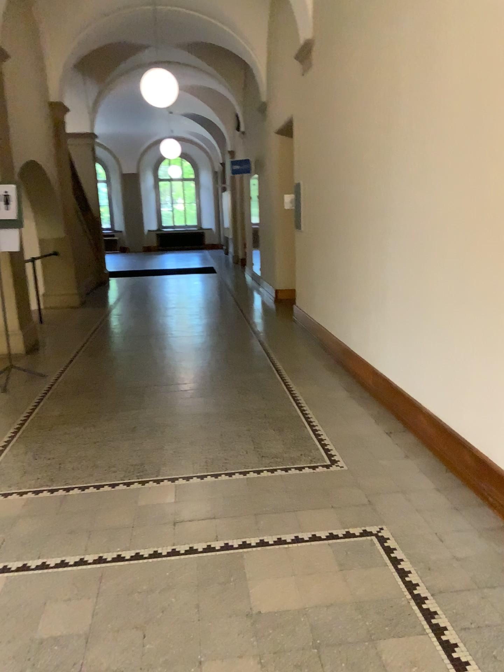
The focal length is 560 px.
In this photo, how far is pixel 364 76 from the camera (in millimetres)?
4438

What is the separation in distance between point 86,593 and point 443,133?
2922mm

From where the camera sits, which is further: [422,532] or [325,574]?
[422,532]

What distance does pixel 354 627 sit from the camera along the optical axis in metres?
2.02

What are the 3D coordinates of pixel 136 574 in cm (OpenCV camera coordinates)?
(-48, 104, 236)

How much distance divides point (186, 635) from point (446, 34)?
319cm

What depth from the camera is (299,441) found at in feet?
12.1

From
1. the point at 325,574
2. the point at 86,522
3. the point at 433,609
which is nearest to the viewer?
the point at 433,609

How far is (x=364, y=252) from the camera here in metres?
4.67

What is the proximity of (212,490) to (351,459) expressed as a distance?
0.89 meters

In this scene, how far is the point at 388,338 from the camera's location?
423cm

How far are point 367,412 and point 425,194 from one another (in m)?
1.64

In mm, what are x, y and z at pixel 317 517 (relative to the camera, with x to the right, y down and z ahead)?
(328, 926, 2746)

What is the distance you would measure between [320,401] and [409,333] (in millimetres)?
970

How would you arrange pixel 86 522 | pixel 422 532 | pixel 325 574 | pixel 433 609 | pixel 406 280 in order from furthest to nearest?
pixel 406 280, pixel 86 522, pixel 422 532, pixel 325 574, pixel 433 609

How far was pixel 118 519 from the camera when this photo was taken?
2.78 metres

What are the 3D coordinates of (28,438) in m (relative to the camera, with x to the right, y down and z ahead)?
(-1.53, 0.75, 3.84)

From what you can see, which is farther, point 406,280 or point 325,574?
point 406,280

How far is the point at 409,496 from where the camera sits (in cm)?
290

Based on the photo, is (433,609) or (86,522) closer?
(433,609)

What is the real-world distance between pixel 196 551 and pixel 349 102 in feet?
13.0

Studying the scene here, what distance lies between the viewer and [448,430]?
3.26 meters

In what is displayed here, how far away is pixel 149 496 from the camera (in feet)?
9.86
